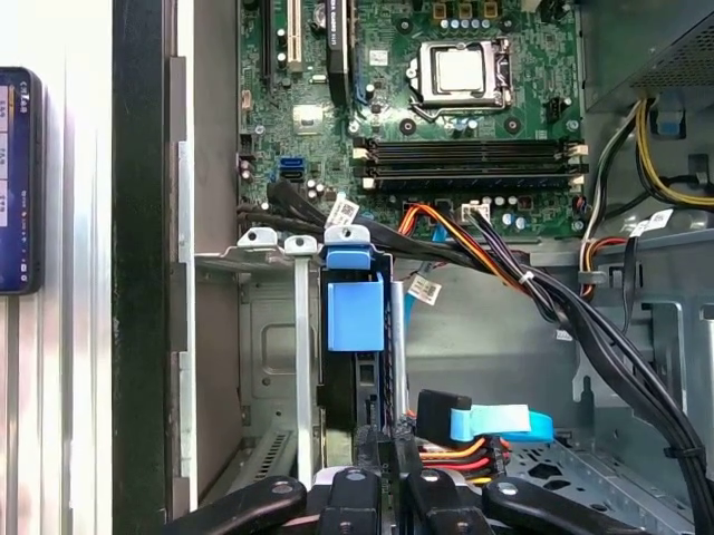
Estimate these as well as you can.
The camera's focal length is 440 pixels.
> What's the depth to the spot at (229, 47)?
About 30 cm.
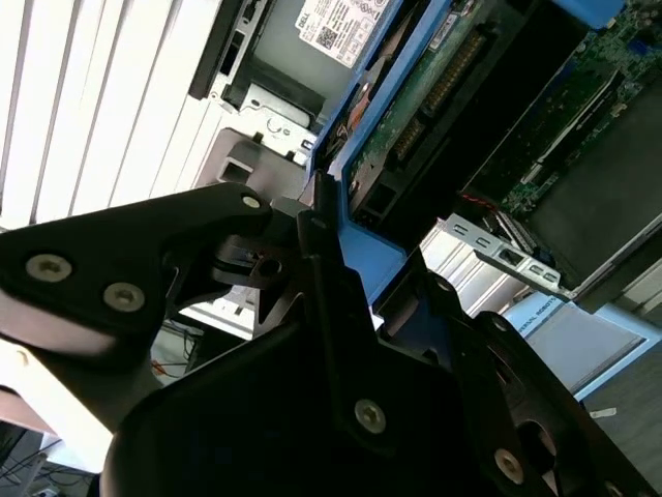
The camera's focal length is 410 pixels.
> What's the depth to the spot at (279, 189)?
About 47 cm.
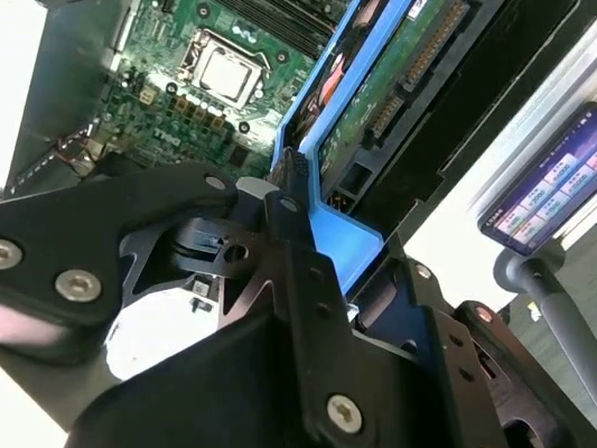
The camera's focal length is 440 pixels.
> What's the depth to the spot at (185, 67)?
About 40 cm.
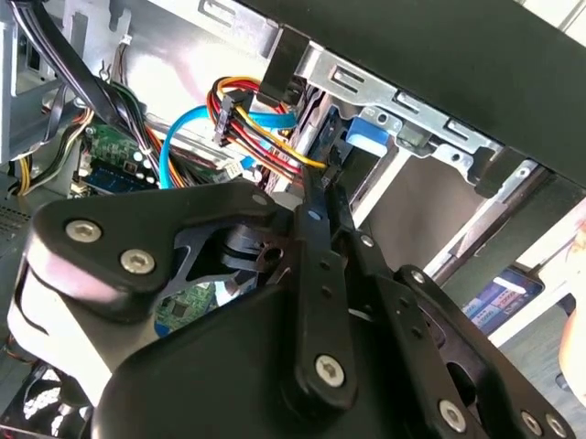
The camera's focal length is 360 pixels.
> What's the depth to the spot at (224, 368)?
About 7 cm.
